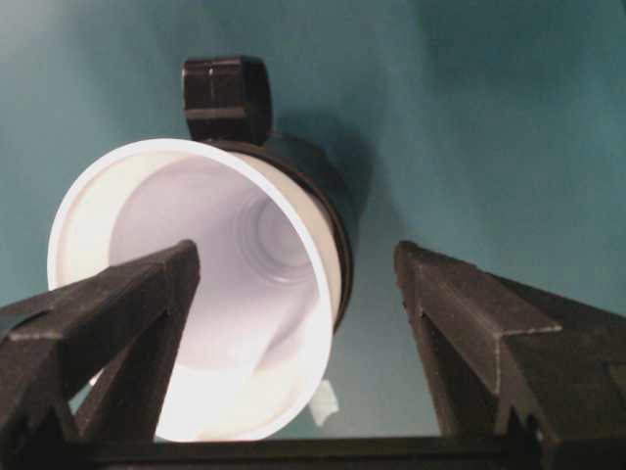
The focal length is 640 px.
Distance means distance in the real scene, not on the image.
point-to-point distance the spot at 362,229–the spot at 26,80 = 14 cm.
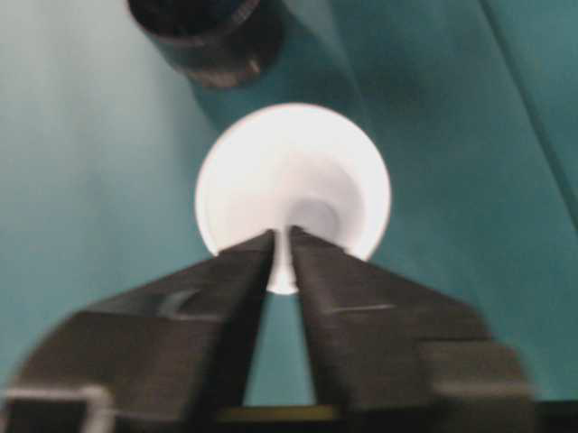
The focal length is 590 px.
point-to-point distance the spot at 279,223–the spot at 565,61 = 17 cm.
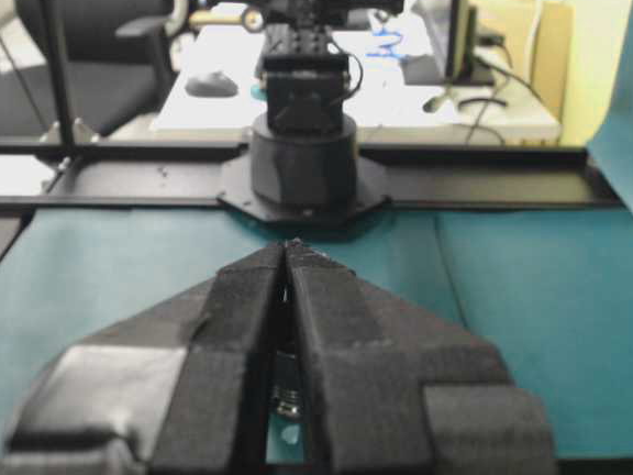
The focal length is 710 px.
point-to-point distance the spot at 206,37–the spot at 630,192 = 97 cm.
